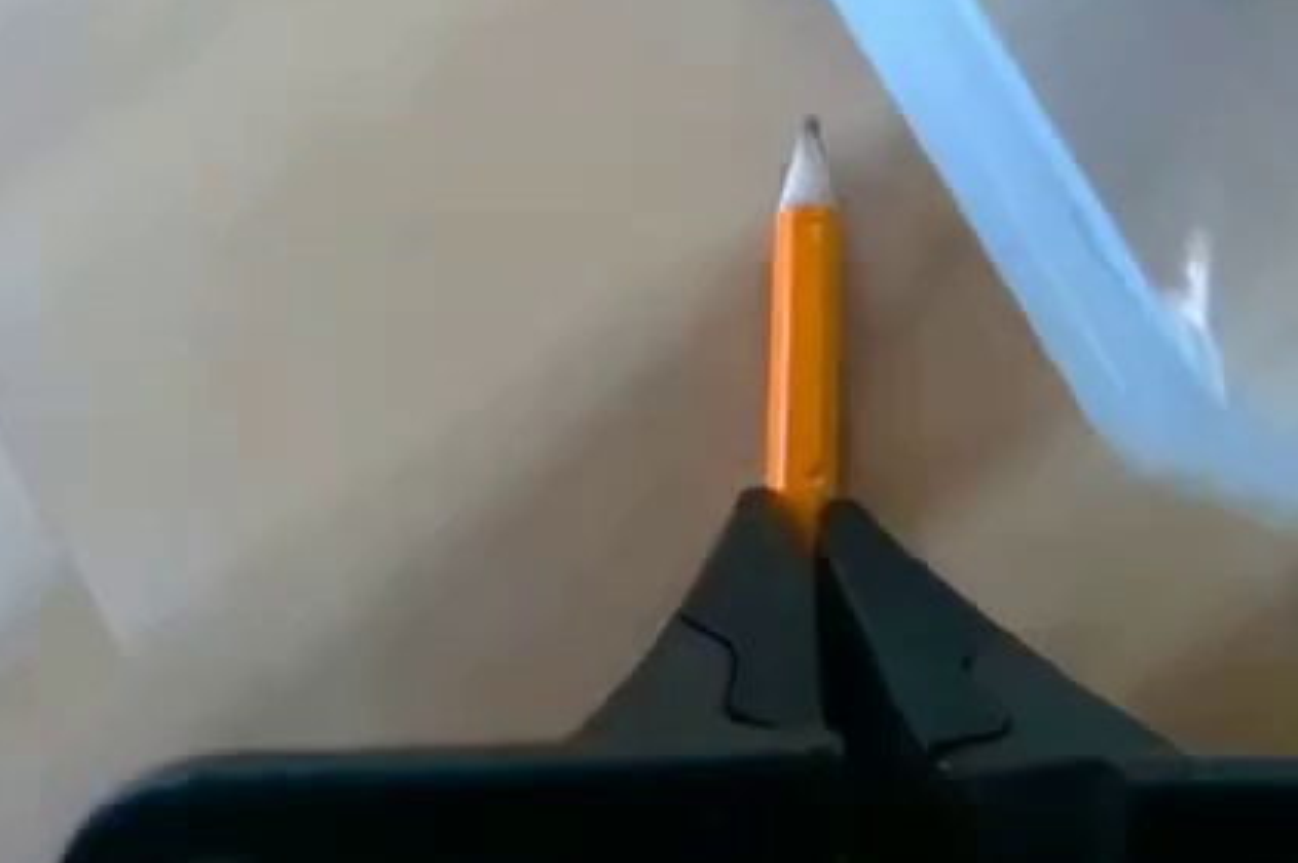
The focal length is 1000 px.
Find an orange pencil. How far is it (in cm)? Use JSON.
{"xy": [806, 325], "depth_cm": 9.6}
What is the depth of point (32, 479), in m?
0.11
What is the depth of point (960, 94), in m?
0.10
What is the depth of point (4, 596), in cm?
10.4
